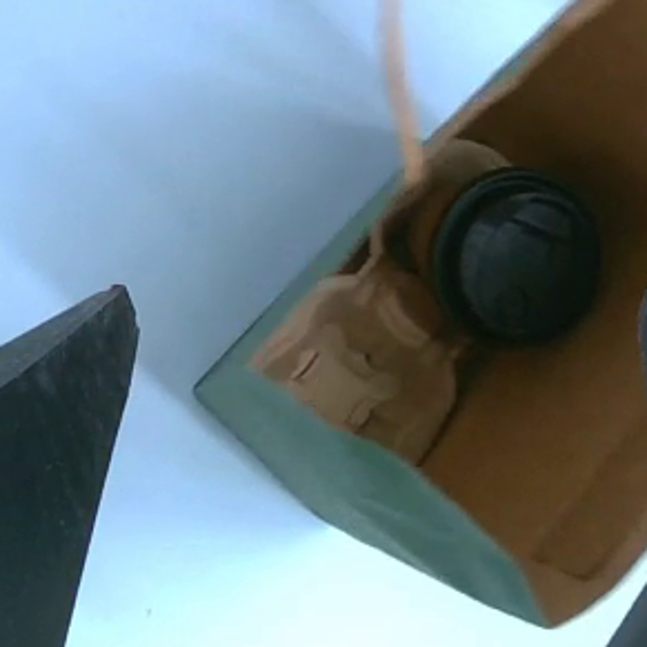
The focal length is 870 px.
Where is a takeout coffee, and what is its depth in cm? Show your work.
Position in the image: (519, 254)
Opposite edges: (436, 233), (599, 284)
Apparent size = √((599 − 436)² + (284 − 233)²) = 171 px
Real size ≈ 8.6 cm
Distance from the camera = focal length × real size ÷ apparent size = 870 × 8.6 ÷ 171 = 43.8 cm
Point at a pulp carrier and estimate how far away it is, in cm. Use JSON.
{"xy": [361, 363], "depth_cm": 49.0}
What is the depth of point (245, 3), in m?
0.547
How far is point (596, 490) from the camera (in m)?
0.303
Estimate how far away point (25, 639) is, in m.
0.107
